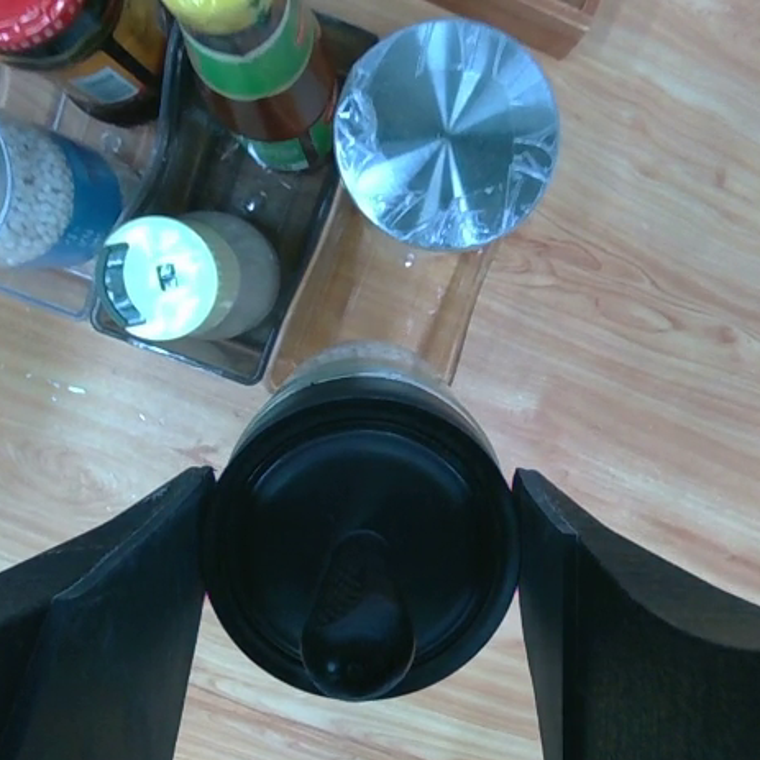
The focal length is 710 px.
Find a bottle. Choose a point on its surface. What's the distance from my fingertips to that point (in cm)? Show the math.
Where the fingertips would meet: pixel (364, 483), depth ≈ 14.9 cm
Bottle: pixel (256, 50), depth ≈ 20.5 cm
Ahead = object depth - fingertip depth = 20.5 - 14.9 = 5.6 cm
Right of the fingertips ≈ -3.4 cm
Down from the fingertips ≈ -11.8 cm
Total distance = √(ahead² + right² + down²) = √(5.6² + (-3.4)² + (-11.8)²) = 13.5 cm
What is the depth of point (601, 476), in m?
0.39
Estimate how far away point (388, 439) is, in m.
0.13
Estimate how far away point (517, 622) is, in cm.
40.7
